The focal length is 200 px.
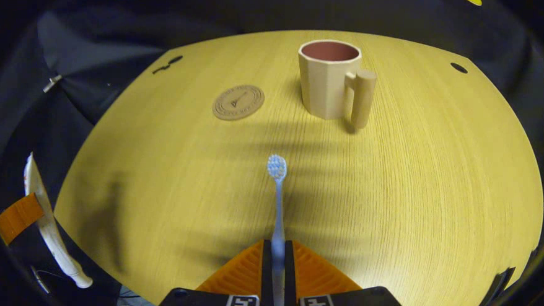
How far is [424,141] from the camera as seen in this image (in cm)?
21.0

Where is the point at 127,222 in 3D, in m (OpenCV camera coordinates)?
(-0.225, 0.120, 0.229)

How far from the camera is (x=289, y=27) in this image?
18.86 inches

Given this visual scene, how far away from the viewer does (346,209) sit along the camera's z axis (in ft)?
0.617

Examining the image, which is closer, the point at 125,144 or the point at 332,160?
the point at 332,160

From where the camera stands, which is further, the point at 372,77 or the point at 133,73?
the point at 133,73

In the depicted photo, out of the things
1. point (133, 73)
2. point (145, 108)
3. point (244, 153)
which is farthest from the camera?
point (133, 73)

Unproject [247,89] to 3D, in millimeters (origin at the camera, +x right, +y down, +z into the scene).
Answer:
(-44, -130, 341)

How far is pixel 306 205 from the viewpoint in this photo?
0.658 feet

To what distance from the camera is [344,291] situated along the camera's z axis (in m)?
0.068

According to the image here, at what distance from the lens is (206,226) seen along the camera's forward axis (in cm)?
20.7

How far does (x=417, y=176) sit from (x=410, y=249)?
0.319 ft

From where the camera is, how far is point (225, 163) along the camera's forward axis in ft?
0.833

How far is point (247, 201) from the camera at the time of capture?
217mm

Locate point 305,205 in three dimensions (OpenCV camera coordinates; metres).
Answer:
(0.035, 0.063, 0.200)

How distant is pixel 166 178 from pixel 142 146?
12.4 centimetres

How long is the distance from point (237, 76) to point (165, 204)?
0.998 feet

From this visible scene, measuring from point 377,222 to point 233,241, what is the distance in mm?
153

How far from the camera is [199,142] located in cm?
28.7

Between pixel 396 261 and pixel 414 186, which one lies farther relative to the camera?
pixel 414 186

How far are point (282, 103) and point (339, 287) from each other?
0.280 metres

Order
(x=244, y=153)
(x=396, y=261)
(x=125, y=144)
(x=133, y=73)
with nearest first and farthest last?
(x=396, y=261)
(x=244, y=153)
(x=125, y=144)
(x=133, y=73)

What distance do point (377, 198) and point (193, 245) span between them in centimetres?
21.6
